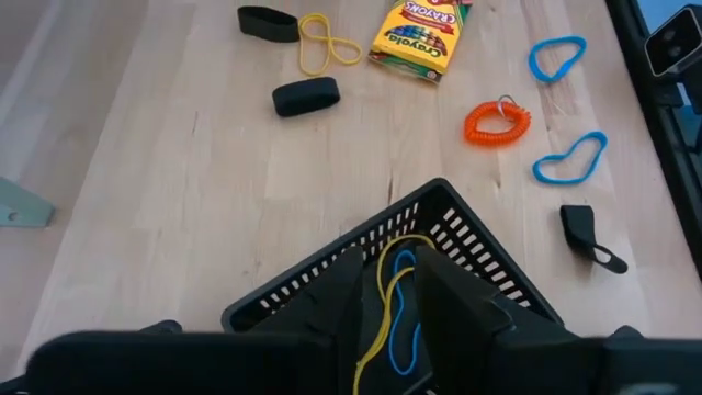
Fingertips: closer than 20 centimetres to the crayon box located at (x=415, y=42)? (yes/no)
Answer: no
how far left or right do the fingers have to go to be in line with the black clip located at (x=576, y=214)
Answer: 15.7 centimetres right
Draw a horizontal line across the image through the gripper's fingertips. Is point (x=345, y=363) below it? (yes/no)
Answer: yes
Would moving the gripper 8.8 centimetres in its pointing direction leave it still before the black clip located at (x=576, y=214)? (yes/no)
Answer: yes
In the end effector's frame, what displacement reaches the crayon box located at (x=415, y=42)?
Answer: 4.5 centimetres right, 8.2 centimetres up and 26.1 centimetres forward
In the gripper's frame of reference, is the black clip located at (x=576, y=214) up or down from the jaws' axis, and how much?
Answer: 4.5 centimetres down
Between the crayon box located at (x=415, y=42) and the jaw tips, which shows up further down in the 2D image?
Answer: the jaw tips
